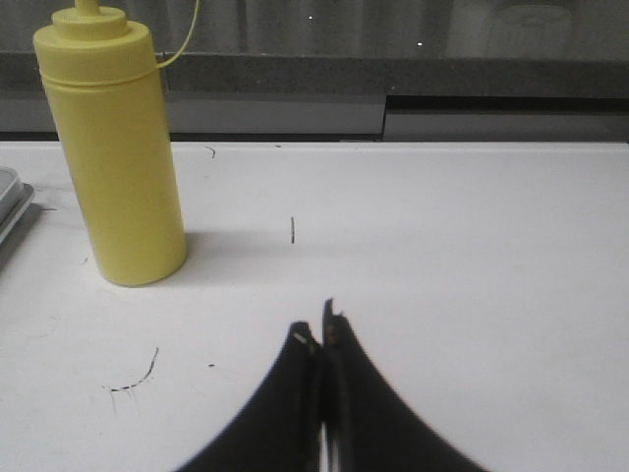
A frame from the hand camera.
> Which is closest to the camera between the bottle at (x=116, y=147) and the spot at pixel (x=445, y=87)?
the bottle at (x=116, y=147)
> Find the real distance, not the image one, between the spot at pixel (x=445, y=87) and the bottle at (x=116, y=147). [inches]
13.8 in
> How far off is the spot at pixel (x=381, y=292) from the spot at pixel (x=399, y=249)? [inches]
2.2 in
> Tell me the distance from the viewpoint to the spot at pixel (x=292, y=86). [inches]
19.4 in
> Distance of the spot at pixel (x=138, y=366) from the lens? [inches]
11.2 in
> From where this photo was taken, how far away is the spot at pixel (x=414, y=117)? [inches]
21.1 in
